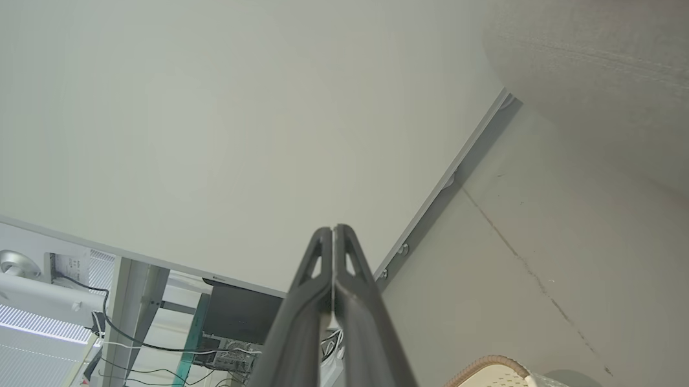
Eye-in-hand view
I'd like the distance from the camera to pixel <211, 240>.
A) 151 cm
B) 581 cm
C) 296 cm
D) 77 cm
D) 77 cm
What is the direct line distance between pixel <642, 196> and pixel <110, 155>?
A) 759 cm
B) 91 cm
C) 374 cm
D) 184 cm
B) 91 cm
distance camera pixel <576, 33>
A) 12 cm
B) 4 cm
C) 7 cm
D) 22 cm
D) 22 cm
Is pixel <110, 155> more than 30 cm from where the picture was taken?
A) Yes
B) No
A) Yes
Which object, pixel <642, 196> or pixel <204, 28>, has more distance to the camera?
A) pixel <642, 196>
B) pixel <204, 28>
B) pixel <204, 28>
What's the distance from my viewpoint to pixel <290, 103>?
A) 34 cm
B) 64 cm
B) 64 cm
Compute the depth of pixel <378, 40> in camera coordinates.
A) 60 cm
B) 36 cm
A) 60 cm
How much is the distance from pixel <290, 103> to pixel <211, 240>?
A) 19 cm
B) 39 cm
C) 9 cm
B) 39 cm
